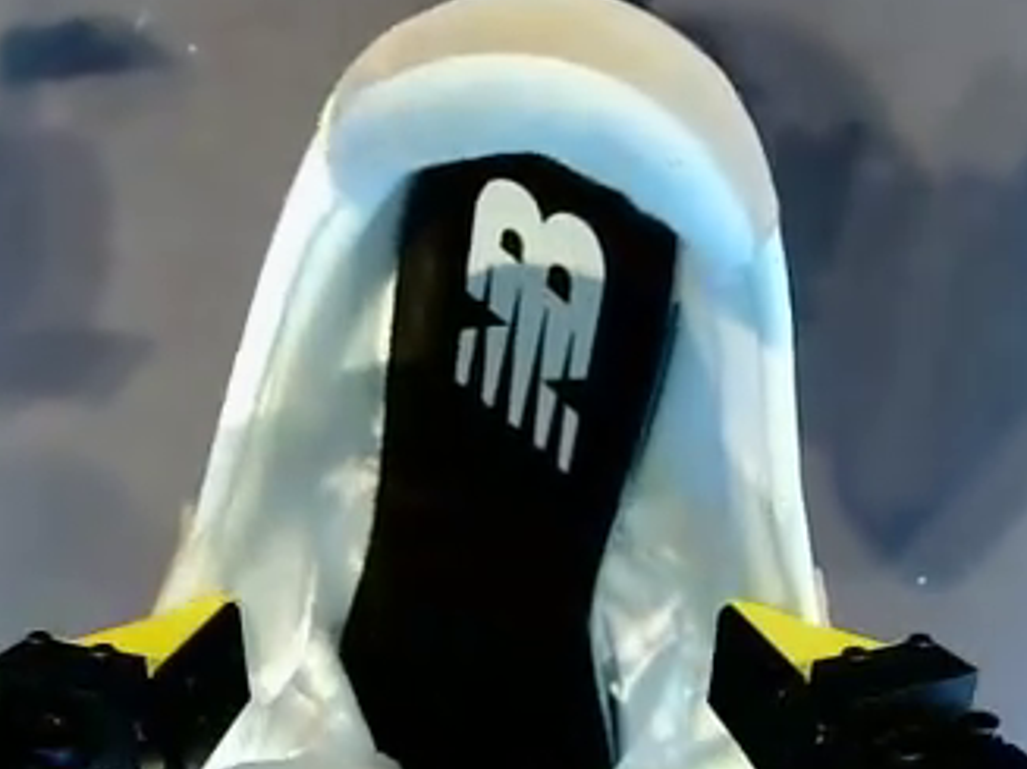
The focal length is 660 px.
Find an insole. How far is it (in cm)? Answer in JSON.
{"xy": [538, 274], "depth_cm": 13.3}
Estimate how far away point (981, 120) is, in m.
0.15
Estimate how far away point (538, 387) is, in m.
0.14
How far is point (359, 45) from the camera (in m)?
0.16
